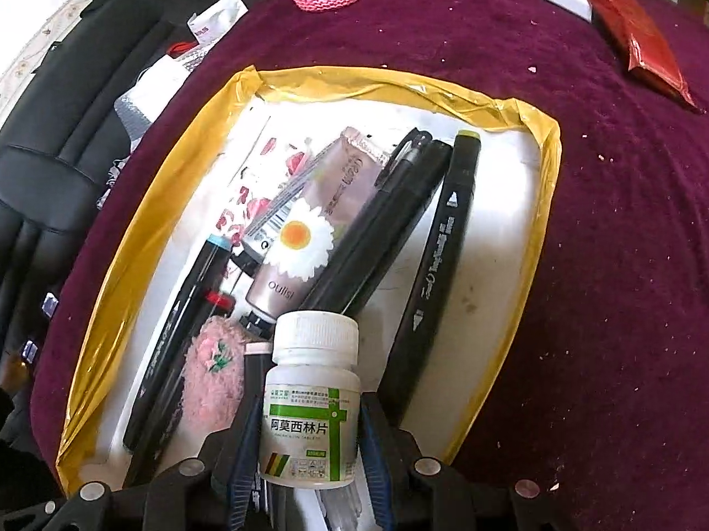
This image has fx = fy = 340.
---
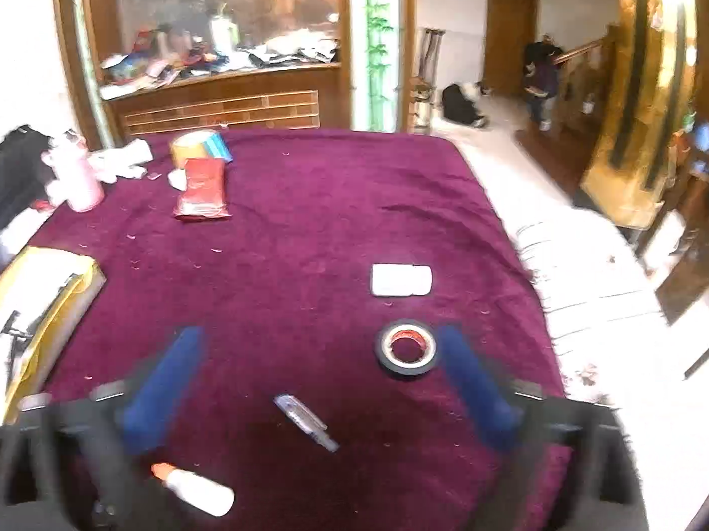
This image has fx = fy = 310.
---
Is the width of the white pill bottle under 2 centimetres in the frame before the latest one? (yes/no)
No.
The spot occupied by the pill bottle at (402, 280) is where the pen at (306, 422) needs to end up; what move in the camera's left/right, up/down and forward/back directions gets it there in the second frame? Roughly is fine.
10 centimetres to the right; 11 centimetres up; 9 centimetres forward.
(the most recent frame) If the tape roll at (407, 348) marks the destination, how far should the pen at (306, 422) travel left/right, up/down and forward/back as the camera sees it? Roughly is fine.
9 centimetres to the right; 5 centimetres up; 5 centimetres forward.
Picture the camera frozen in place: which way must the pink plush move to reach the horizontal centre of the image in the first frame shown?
Right.
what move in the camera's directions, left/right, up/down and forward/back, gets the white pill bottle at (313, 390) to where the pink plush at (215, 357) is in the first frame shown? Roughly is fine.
4 centimetres to the left; 0 centimetres up; 4 centimetres forward.
